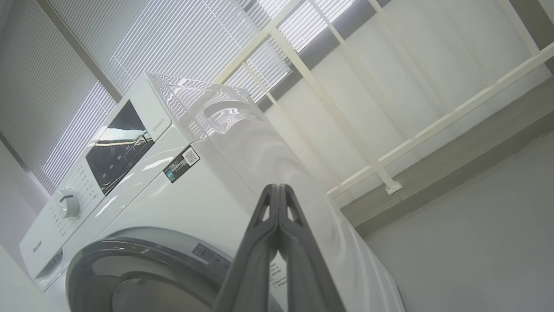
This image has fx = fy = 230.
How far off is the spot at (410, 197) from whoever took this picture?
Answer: ~103.6 cm.
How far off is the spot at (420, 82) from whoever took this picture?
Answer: ~109.9 cm.
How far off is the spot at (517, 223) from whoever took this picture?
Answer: ~64.8 cm.
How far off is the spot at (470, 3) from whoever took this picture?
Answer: ~98.7 cm.
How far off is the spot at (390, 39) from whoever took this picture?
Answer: ~109.6 cm.
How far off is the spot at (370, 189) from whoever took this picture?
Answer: ~128.0 cm.
